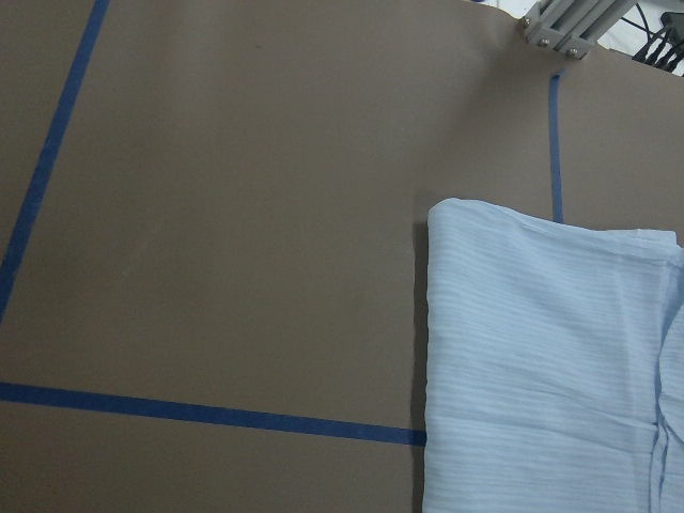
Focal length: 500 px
How far from the camera would you say the point at (432, 323) is?
36.3 centimetres
Range to the point at (648, 270)?
43.4 centimetres
For my depth test, please say which of the point at (439, 401) and the point at (532, 39) is the farther object.
the point at (532, 39)
For this image, determine the depth of the point at (466, 140).
42.6 centimetres
does the point at (446, 129) sit further than 60 centimetres away from the lens
(yes/no)
no
Give me the depth of the point at (136, 138).
34.7 centimetres
